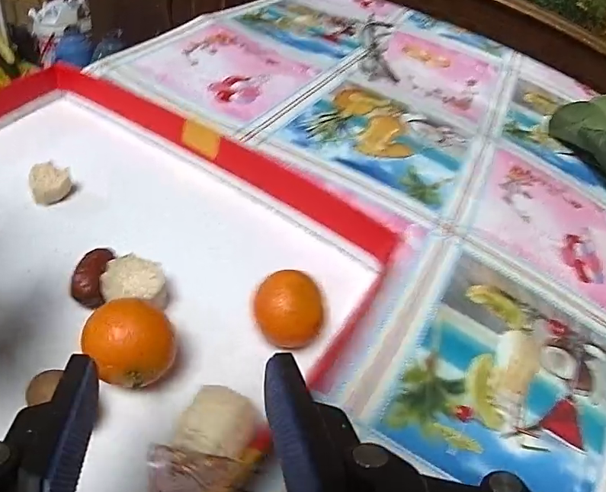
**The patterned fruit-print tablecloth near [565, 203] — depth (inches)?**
~12.3 in

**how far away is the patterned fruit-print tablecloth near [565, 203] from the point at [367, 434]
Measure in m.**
~0.245 m

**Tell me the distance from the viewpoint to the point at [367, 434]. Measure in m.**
~0.172 m

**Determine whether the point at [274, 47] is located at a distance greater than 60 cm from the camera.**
no

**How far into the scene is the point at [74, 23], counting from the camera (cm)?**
~141.4 cm

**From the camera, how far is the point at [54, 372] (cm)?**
~13.8 cm

